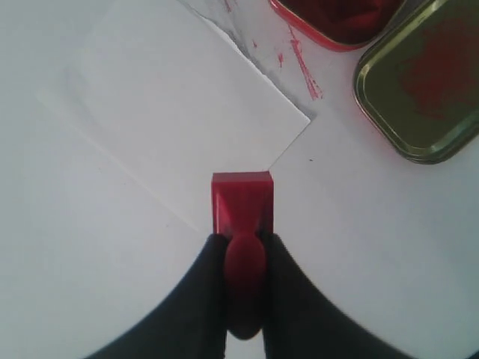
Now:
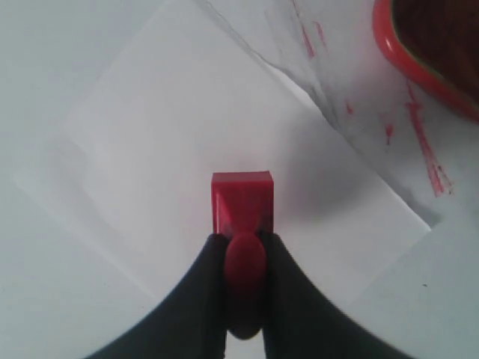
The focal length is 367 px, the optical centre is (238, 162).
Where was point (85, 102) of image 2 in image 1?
[84, 44]
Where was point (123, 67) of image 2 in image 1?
[108, 21]
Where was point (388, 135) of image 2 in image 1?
[280, 61]
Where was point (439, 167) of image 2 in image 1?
[313, 81]
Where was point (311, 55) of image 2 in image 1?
[229, 10]
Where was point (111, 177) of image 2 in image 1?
[101, 94]
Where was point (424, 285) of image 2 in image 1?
[310, 159]
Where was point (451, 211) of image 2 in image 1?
[323, 109]
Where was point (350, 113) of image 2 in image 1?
[256, 47]
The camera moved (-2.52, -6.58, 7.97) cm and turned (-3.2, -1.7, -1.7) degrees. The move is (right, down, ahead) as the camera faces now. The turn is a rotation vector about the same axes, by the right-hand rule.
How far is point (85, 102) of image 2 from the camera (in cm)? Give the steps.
Match in image 1: (84, 44)
Lens distortion: small
Corrected for the turn = (84, 44) rotated by (3.2, 1.7, 1.7) degrees = (98, 18)
Shift in y = 18 - 102 = -84 px
Pixels from centre = 18 - 162 = -144 px
Depth = (focal length * move down - pixels from centre * move ahead) / shift = (367 * (-6.58) - (-144) * 7.97) / (-84) = (-2414.86 - (-1147.68)) / (-84) = -1267.18 / (-84) = 15.1 cm
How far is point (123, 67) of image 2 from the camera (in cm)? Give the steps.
Match in image 1: (108, 21)
Lens distortion: small
Corrected for the turn = (108, 21) rotated by (3.2, 1.7, 1.7) degrees = (122, -5)
Shift in y = -5 - 67 = -72 px
Pixels from centre = -5 - 162 = -167 px
Depth = (focal length * move down - pixels from centre * move ahead) / shift = (367 * (-6.58) - (-167) * 7.97) / (-72) = (-2414.86 - (-1330.99)) / (-72) = -1083.87 / (-72) = 15.1 cm
